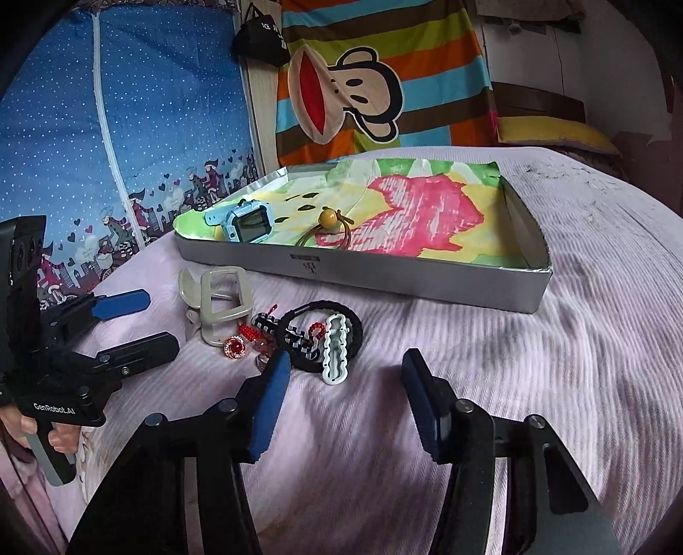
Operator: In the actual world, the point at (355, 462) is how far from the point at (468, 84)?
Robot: ~161.2 cm
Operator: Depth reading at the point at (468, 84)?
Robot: ~97.0 cm
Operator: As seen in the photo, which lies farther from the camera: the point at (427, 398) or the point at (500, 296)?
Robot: the point at (500, 296)
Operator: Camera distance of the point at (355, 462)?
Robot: ~8.8 cm
